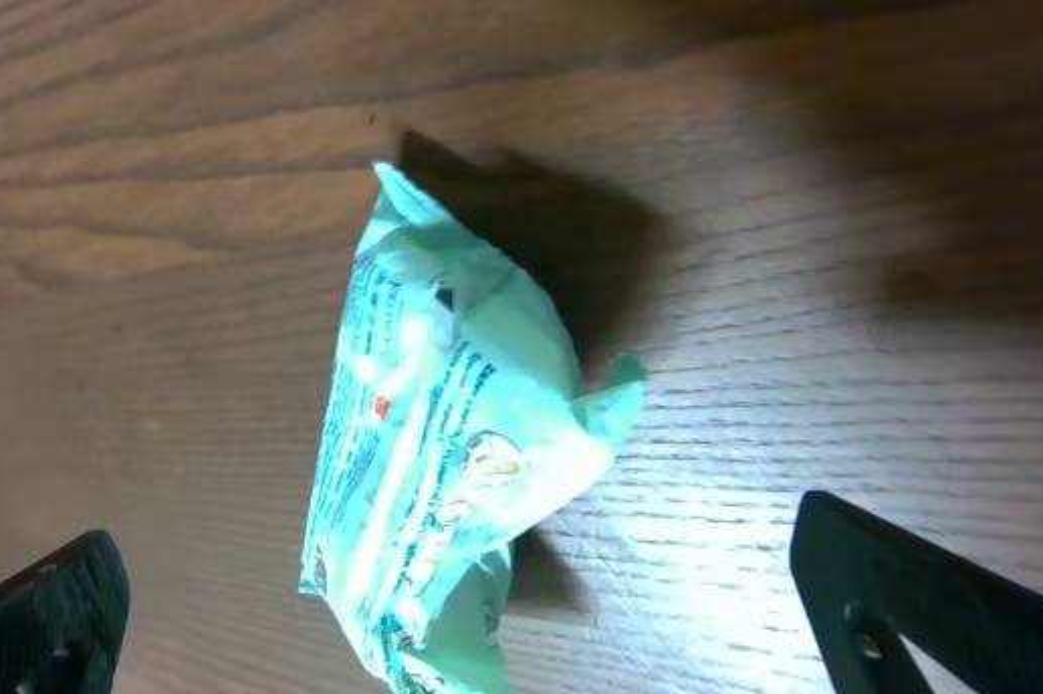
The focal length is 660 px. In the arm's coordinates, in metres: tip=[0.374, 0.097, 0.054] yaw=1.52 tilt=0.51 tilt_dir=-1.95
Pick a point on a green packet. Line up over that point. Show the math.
Green packet: pixel (469, 434)
Going straight down, the gripper lands at: (512, 480)
Offset right in the picture ~ -0.007 m
Offset up in the picture ~ 0.008 m
Picture right, in the arm's axes = (cos(yaw), sin(yaw)) = (cos(1.52), sin(1.52)) = (0.051, 0.999)
Picture up, in the arm's axes = (-sin(yaw), cos(yaw)) = (-0.999, 0.051)
Move = offset right * picture right + offset up * picture up = -0.007 * (0.051, 0.999) + 0.008 * (-0.999, 0.051) = (-0.008, -0.007) m
New position = tip + move = (0.374, 0.097) + (-0.008, -0.007) = (0.366, 0.090) m
Distance to move = sqrt((-0.008)**2 + (-0.007)**2) = 0.011 m
Lined up already (within 0.02 m)? 0.011 < 0.02, so yes
